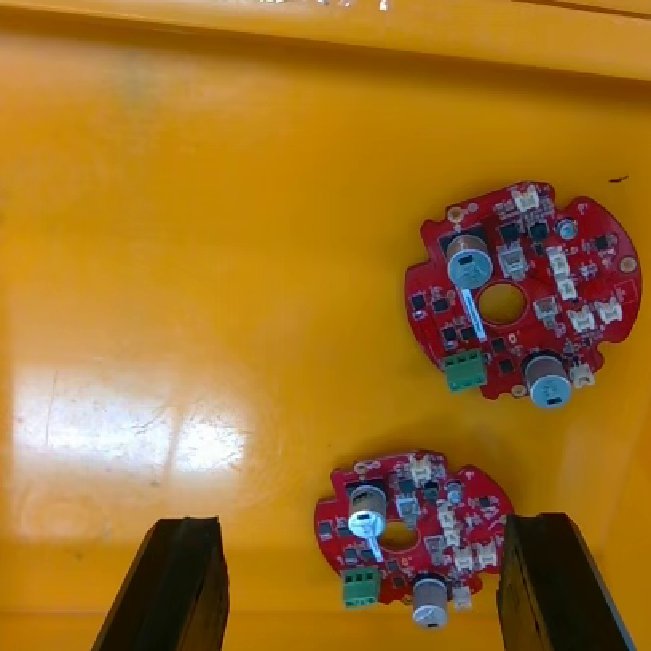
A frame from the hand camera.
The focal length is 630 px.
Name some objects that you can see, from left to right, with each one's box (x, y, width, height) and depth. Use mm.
red circuit board: [314, 452, 198, 151]; 269 mm
red circuit board: [405, 182, 236, 217]; 240 mm

